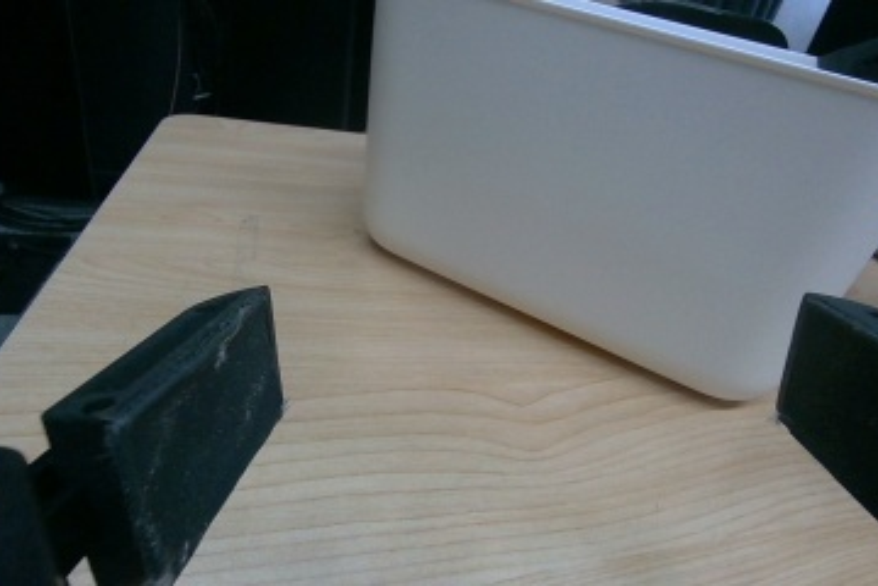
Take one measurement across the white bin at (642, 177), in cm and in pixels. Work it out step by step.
Real size ≈ 23.0 cm
Opposite edges: (370, 116), (868, 256)
Size in pixels = sqrt((868 - 370)^2 + (256 - 116)^2) = 517 px
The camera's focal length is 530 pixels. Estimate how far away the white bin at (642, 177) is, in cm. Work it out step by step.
Distance from the camera = focal length * real size / size in pixels = 530 * 23.0 / 517 = 23.6 cm
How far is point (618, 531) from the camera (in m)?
0.18
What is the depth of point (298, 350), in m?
0.23
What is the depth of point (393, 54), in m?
0.24
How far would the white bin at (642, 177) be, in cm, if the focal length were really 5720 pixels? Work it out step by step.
Distance from the camera = focal length * real size / size in pixels = 5720 * 23.0 / 517 = 254.5 cm
